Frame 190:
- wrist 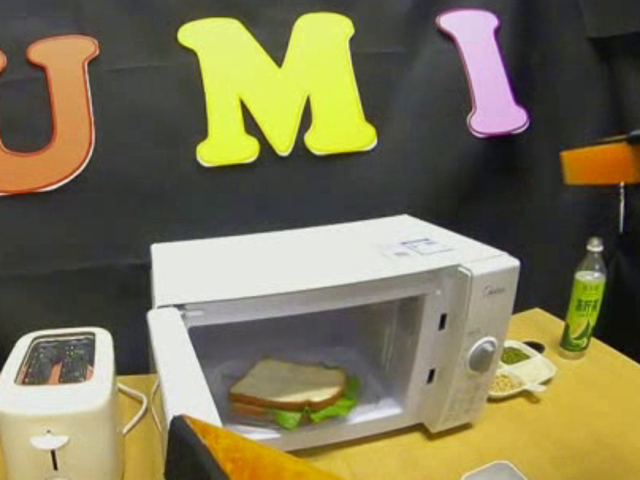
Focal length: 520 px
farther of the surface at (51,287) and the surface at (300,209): the surface at (300,209)
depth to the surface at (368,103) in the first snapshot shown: 93 centimetres
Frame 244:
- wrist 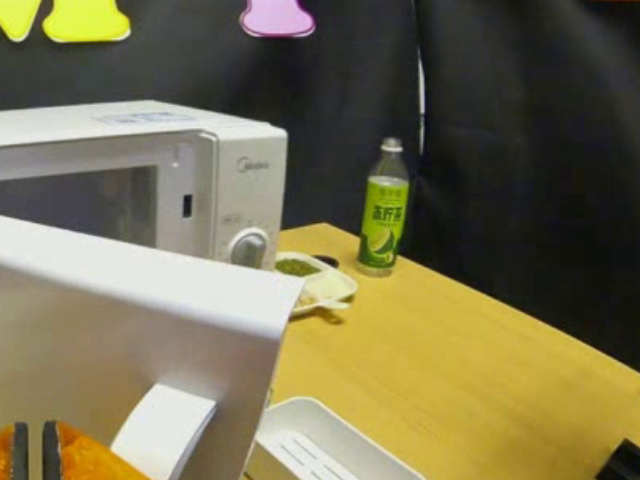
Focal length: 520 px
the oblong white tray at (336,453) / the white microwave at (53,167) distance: 33 centimetres
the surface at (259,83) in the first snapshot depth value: 84 centimetres
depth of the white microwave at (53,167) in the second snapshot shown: 32 centimetres
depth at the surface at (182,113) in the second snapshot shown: 48 centimetres
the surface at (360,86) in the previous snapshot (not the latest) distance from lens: 92 centimetres
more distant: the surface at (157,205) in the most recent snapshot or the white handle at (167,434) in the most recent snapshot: the surface at (157,205) in the most recent snapshot
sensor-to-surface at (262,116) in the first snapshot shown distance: 85 centimetres
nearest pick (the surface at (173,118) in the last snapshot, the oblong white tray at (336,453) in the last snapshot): the oblong white tray at (336,453) in the last snapshot
